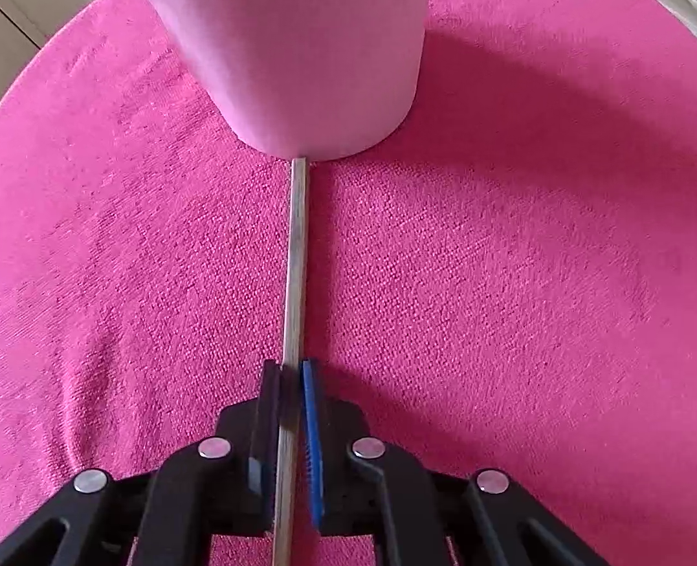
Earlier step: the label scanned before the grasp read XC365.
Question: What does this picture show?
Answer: A black gripper holds a thin metallic-looking stick over a bright pink cloth-covered surface, with a lighter pink cup-like object at the top.

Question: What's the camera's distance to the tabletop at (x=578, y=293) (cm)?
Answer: 12.5cm

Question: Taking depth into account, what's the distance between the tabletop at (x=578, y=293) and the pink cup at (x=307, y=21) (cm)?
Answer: 12.0cm

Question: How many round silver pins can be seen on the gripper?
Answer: Four pins.

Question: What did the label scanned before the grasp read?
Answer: The label read XC365.

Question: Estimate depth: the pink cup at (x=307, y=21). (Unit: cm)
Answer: 7.3cm

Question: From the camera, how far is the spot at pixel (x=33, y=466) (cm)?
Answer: 11.8cm

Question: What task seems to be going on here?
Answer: The gripper seems to be moving a thin stick to or from the pink cup-like object.

